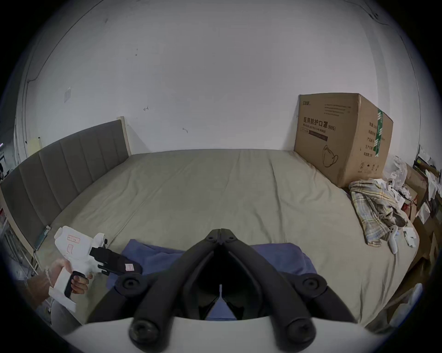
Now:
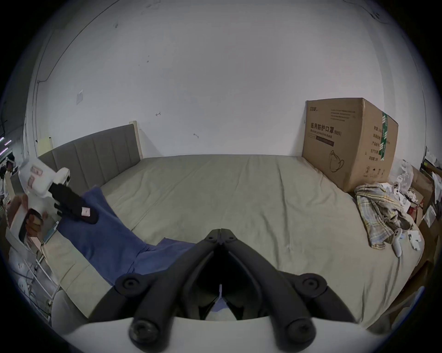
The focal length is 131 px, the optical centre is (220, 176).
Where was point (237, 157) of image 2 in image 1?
[228, 152]
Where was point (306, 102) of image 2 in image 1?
[299, 96]
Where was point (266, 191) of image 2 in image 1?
[258, 187]
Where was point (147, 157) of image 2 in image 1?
[136, 154]
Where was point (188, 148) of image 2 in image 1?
[177, 143]
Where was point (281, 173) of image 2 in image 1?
[274, 168]
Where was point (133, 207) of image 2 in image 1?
[121, 208]
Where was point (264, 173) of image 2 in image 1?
[256, 168]
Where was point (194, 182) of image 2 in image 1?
[183, 178]
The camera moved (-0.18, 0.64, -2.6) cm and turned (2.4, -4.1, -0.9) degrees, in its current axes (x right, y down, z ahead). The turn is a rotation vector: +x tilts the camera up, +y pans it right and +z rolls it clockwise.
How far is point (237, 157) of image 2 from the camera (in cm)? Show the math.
Same point in image 1: (228, 152)
Lens distortion: small
Corrected for the turn = (228, 152) rotated by (-2.4, 4.1, 0.9) degrees = (238, 158)
Shift in x = 238 - 237 = 1 px, too small to triangulate
Estimated depth ~ 96.0 cm
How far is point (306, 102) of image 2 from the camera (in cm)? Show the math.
Same point in image 1: (299, 96)
Lens distortion: too large to triangulate
Estimated depth ~ 80.8 cm
